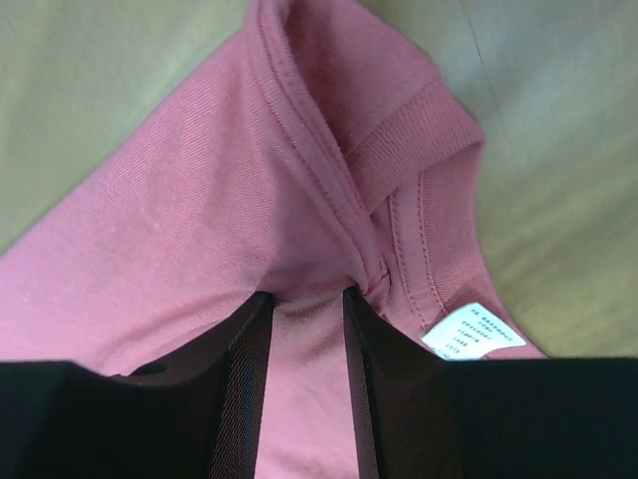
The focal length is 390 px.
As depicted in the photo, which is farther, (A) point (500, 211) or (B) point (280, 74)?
(A) point (500, 211)

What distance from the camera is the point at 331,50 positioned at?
102 millimetres

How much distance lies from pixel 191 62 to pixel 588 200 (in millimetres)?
126

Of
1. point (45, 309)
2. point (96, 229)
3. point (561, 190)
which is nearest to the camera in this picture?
point (561, 190)

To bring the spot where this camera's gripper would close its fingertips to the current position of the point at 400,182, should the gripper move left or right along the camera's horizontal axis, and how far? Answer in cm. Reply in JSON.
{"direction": "right", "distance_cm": 2.9}

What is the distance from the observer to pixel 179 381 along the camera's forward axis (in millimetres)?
62

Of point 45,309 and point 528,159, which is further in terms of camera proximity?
point 45,309

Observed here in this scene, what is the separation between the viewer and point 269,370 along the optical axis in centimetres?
17.0

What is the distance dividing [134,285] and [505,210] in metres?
0.138

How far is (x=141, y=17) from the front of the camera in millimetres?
106

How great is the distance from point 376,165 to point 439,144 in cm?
1.8

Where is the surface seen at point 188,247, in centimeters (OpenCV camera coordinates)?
(-4.6, 0.2, 13.7)

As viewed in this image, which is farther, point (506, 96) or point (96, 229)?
point (96, 229)

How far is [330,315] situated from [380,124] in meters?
0.073

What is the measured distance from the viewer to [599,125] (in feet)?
0.352

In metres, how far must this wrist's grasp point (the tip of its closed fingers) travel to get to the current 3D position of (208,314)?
0.040

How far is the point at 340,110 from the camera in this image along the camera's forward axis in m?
0.110

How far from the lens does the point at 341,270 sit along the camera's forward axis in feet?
0.438

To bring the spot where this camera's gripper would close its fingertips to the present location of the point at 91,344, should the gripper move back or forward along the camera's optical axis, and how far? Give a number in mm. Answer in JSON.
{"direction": "forward", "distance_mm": 29}

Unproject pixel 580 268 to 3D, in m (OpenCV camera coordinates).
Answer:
(0.090, 0.009, 0.134)

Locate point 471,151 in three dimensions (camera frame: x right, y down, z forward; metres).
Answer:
(0.043, -0.026, 0.113)

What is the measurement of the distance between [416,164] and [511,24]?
41mm

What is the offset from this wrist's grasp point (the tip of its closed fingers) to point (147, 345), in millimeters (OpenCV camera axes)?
(-71, 26, 23)

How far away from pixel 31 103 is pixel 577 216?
17.8 cm

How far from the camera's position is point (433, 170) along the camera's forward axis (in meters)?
0.116

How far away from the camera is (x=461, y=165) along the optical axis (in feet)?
0.379

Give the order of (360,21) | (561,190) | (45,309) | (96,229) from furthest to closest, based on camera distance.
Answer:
(45,309), (96,229), (561,190), (360,21)
